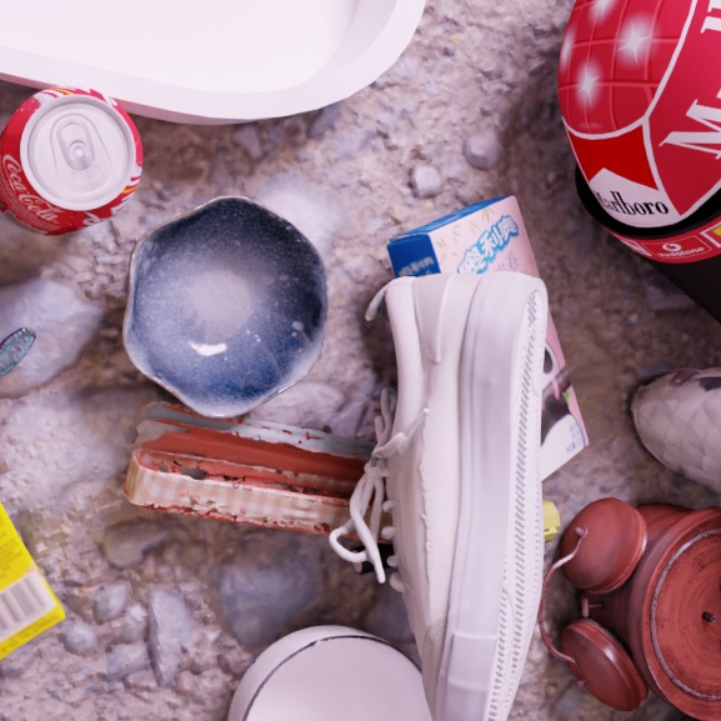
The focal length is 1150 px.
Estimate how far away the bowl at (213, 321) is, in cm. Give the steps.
Opposite edges: (226, 196), (226, 418)
Real span ~ 11.5 cm
Apparent span = 418 - 196 = 222 px
Distance = focal length * real span / apparent span = 1150 * 11.5 / 222 = 59.6 cm
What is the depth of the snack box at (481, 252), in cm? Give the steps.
Opposite edges: (461, 208), (543, 479)
Real span ~ 15.6 cm
Apparent span = sqrt((543 - 461)**2 + (479 - 208)**2) = 283 px
Distance = focal length * real span / apparent span = 1150 * 15.6 / 283 = 63.4 cm
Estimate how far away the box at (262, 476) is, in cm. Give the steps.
Opposite edges: (131, 451), (353, 492)
Real span ~ 12.1 cm
Apparent span = sqrt((353 - 131)**2 + (492 - 451)**2) = 226 px
Distance = focal length * real span / apparent span = 1150 * 12.1 / 226 = 61.6 cm
